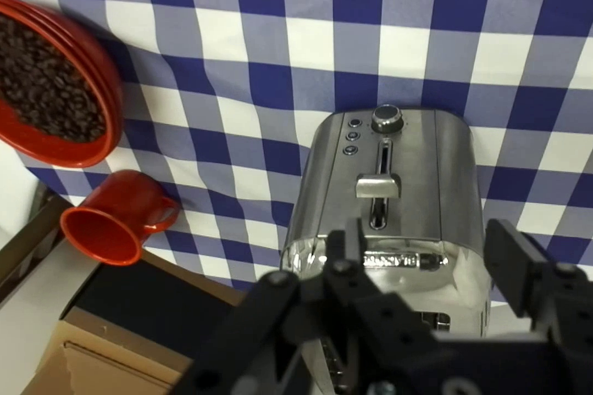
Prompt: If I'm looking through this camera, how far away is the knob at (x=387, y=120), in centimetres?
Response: 31.7 centimetres

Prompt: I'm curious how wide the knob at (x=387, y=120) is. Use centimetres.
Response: 2.5 centimetres

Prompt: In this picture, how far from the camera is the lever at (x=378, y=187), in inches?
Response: 10.1 inches

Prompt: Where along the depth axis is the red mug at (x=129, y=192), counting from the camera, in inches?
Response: 18.1 inches

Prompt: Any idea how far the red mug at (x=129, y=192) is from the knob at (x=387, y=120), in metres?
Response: 0.320 metres

